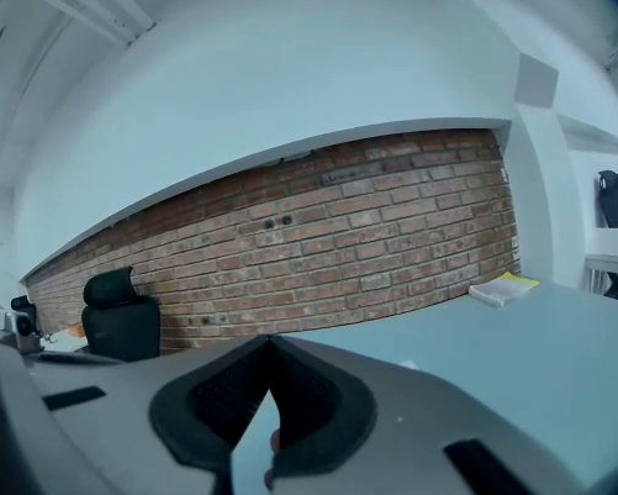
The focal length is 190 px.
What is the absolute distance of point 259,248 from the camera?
71.1 centimetres

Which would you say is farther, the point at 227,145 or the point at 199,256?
the point at 199,256

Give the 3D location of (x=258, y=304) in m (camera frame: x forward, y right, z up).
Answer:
(0.722, -0.202, -0.234)

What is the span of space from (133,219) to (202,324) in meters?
0.684

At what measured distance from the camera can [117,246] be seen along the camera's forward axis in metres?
0.734

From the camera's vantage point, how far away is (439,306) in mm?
677

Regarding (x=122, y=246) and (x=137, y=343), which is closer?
(x=137, y=343)

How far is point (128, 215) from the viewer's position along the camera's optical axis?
658mm

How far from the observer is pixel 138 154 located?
0.562 meters

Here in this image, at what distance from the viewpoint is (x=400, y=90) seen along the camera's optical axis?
20.90 inches

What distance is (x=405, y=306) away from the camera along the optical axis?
27.75 inches

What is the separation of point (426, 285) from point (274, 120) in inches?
32.53

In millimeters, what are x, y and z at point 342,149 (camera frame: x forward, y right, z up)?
(684, 138, 375)

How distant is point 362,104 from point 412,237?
19.92 inches

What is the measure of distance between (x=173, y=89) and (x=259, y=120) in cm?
50.8

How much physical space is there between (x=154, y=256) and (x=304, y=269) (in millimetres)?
741

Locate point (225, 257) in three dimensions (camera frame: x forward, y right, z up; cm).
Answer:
(71.8, -34.6, -4.2)

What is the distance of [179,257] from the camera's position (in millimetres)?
724

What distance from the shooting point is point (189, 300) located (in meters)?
0.732

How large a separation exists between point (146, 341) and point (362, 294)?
918 mm

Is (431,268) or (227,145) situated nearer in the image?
(227,145)
